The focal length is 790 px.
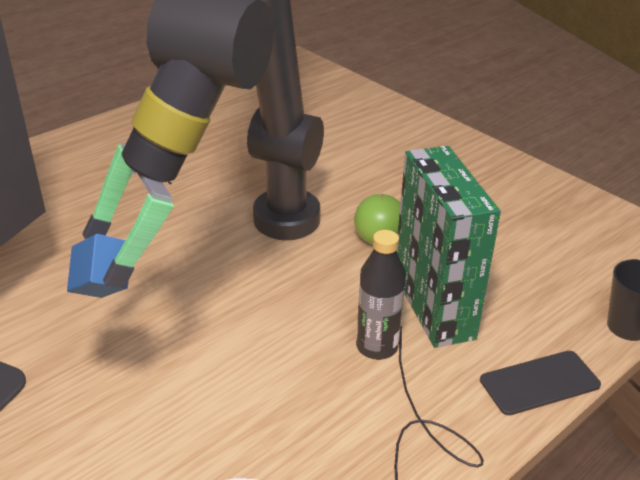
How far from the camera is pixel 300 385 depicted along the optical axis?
100.3 cm

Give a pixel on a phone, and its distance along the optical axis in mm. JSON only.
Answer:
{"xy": [539, 382], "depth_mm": 1002}

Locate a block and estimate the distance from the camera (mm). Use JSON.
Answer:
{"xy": [93, 265], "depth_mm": 793}

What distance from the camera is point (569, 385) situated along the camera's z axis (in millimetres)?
999

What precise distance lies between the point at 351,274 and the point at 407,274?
99mm

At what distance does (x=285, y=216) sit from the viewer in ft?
4.06

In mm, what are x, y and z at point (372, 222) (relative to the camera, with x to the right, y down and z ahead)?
(79, -26, 1193)

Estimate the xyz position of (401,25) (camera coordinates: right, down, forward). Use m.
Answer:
(0.454, -1.196, 4.408)

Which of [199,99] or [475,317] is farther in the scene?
[475,317]

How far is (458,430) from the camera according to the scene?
0.95 m

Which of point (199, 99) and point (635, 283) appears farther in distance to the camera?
point (635, 283)

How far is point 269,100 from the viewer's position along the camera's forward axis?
1.10 metres

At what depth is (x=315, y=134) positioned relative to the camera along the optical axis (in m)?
1.18

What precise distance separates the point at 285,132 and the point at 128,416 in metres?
0.45

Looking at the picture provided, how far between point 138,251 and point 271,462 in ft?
0.99

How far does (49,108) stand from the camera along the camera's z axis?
3.56m

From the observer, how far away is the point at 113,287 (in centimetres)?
80.8

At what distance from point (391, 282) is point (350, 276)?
0.22m

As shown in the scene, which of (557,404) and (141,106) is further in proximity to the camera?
(557,404)
